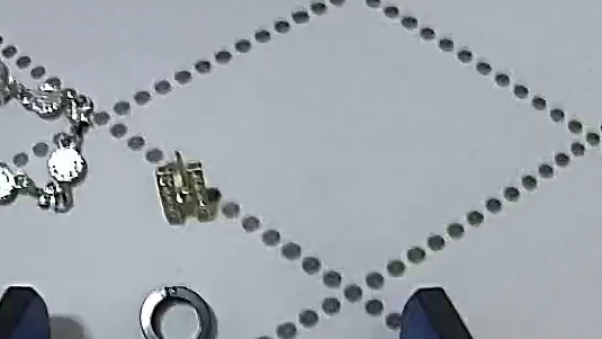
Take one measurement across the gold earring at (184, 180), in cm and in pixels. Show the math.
Actual size ≈ 1.5 cm
Opposite edges: (176, 153), (196, 222)
Size in the image = √((196 − 176)² + (222 − 153)²) = 72 px
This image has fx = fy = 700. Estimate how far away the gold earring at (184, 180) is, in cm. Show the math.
Distance from the camera = focal length × actual size / size in the image = 700 × 1.5 / 72 = 14.6 cm
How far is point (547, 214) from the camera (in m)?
0.13
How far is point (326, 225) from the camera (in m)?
0.13
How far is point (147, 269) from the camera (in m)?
0.13
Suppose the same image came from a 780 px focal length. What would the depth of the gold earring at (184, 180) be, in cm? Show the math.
Distance from the camera = focal length × actual size / size in the image = 780 × 1.5 / 72 = 16.2 cm
